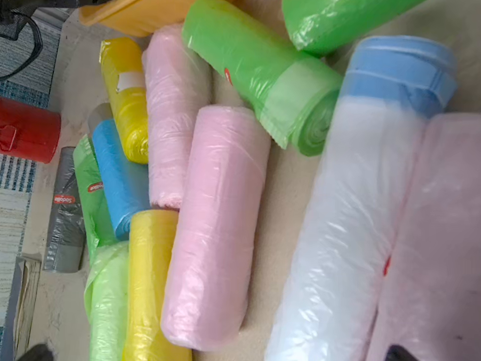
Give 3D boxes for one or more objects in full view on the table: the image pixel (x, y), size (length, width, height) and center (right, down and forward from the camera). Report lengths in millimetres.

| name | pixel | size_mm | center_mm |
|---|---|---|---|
| pink plastic bag roll | [204, 306] | [131, 35, 48] | [-7, 27, 213] |

